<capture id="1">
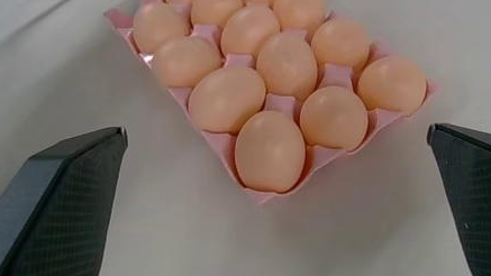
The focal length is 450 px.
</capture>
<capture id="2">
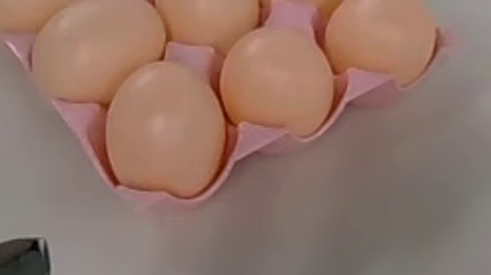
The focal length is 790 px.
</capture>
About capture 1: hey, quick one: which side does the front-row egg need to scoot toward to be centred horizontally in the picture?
Left
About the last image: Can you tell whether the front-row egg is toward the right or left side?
Left
